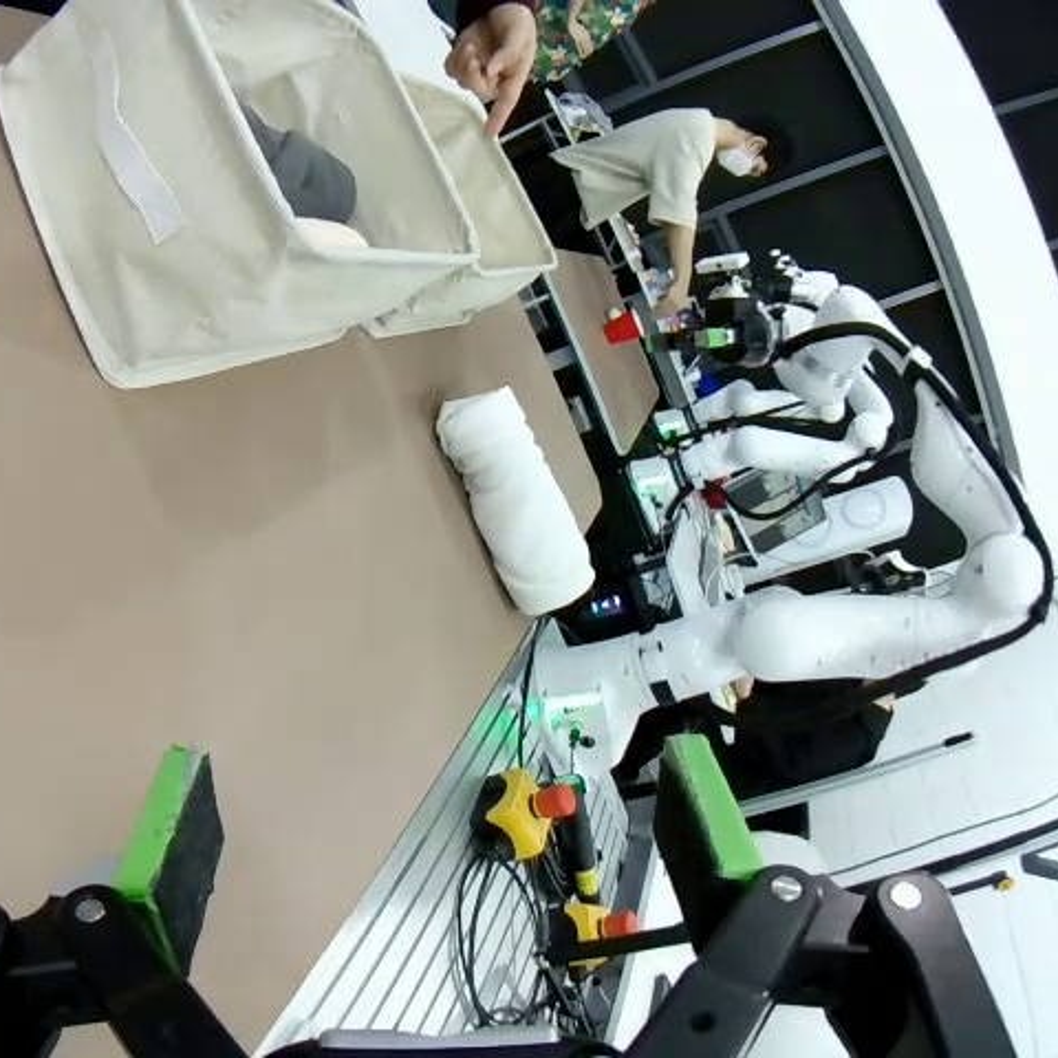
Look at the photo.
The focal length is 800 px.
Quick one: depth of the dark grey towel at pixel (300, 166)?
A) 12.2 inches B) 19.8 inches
B

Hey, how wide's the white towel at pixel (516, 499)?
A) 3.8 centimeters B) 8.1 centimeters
B

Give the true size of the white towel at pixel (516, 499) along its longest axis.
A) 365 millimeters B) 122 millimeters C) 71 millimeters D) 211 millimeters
D

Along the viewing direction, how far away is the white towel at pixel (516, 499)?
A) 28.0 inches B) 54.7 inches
A

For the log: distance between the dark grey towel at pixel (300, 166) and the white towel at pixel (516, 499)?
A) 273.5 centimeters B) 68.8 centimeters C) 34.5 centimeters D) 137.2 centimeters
C

